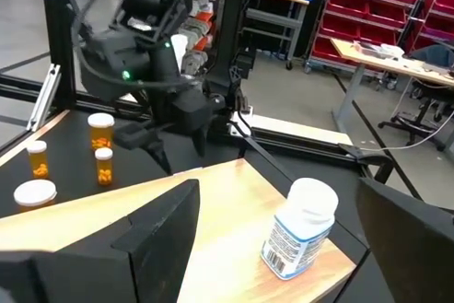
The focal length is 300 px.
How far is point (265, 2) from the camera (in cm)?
417.4
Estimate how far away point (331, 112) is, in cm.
328.1
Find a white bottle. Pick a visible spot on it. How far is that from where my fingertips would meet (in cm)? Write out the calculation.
Where the fingertips would meet: at (276, 188), depth: about 10.9 cm
White bottle: at (305, 216), depth: about 23.4 cm
Forward = object depth - fingertip depth = 23.4 - 10.9 = 12.5 cm
Right of the fingertips: about 3.5 cm
Down from the fingertips: about 4.4 cm
Distance = sqrt(forward^2 + right^2 + down^2) = sqrt(12.5^2 + 3.5^2 + 4.4^2) = 13.7 cm
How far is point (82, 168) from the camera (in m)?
0.541
